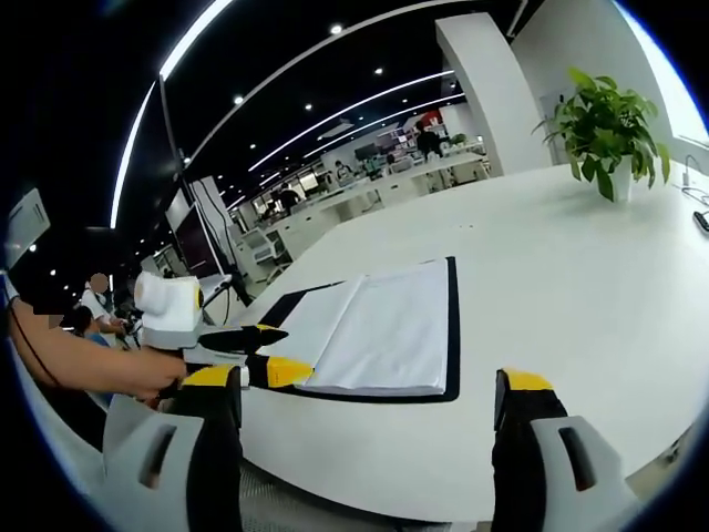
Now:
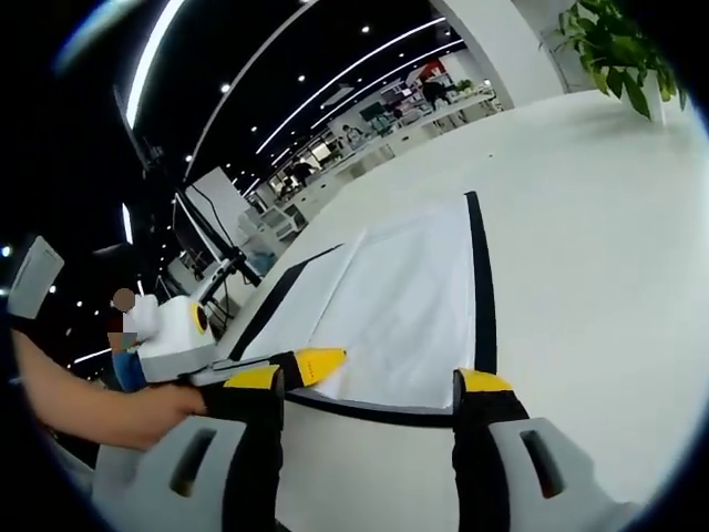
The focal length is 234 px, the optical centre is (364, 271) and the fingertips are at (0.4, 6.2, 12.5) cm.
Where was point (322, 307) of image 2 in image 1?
[329, 333]
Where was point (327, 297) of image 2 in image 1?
[332, 326]
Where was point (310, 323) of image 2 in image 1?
[319, 345]
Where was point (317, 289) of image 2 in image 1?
[320, 318]
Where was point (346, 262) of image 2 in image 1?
[347, 299]
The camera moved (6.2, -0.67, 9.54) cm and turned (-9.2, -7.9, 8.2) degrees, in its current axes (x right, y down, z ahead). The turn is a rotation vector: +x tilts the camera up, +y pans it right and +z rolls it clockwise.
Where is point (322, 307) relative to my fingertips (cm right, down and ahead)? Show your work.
Match in image 1: (329, 333)
Lens distortion: small
Without the rotation = (329, 333) rotated by (9.2, 7.9, -8.2) degrees = (368, 296)
Shift in x = 368 − 322 = 46 px
Pixels from centre = 368 − 364 = 4 px
Depth = (focal length × move right − pixels from centre × move ahead) ÷ shift = (234 × 6.2 − 4 × 9.54) ÷ 46 = (1450.8 − 38.16) ÷ 46 = 1412.64 ÷ 46 = 30.7 cm
Right of the camera ≈ -5.5 cm
Down from the camera ≈ 4.9 cm
From the fingertips = (right, down, depth) − fingertips = (-5.5, 4.9, 30.7) − (0.4, 6.2, 12.5) = (-5.9, -1.3, 18.2) cm
Is that point where the fingertips would close? no
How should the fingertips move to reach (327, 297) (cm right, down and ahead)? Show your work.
Match in image 1: (332, 326)
Lens distortion: small
Without the rotation = (332, 326) rotated by (9.2, 7.9, -8.2) degrees = (370, 289)
Shift in x = 370 − 327 = 43 px
Pixels from centre = 370 − 364 = 6 px
Depth = (focal length × move right − pixels from centre × move ahead) ÷ shift = (234 × 6.2 − 6 × 9.54) ÷ 43 = (1450.8 − 57.24) ÷ 43 = 1393.56 ÷ 43 = 32.4 cm
Right of the camera = (x − centre x) × depth ÷ focal length = (327 − 364) × 32.4 ÷ 234 = -5.1 cm
Down from the camera = (y − centre y) × depth ÷ focal length = (297 − 271) × 32.4 ÷ 234 = 3.6 cm
From the fingertips = (right, down, depth) − fingertips = (-5.1, 3.6, 32.4) − (0.4, 6.2, 12.5) = (-5.5, -2.6, 19.9) cm
Is that point where the fingertips would close? no
